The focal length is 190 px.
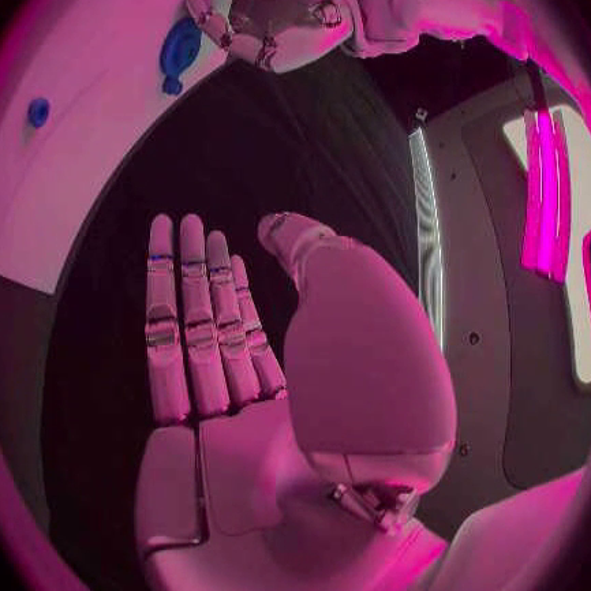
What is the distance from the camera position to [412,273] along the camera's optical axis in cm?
153.5

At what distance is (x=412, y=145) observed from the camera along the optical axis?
1.93 m

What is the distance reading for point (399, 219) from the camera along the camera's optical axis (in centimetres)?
138.4

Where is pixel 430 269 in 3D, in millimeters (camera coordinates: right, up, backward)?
(1336, 197, -1538)

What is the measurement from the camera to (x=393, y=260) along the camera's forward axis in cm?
125.7

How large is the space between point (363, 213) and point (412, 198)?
1242mm

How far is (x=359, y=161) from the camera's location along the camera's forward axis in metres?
1.02

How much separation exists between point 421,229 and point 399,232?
59.9 centimetres

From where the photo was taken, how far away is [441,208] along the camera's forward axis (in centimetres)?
156.7

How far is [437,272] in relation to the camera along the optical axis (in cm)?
150.2

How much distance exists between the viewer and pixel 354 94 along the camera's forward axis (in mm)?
1078

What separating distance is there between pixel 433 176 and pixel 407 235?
962 mm

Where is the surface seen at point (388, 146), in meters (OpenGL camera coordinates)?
(0.881, 1.116, -1.396)

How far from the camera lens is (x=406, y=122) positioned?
6.160 ft

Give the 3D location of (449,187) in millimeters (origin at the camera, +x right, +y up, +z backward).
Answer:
(1699, 932, -1476)
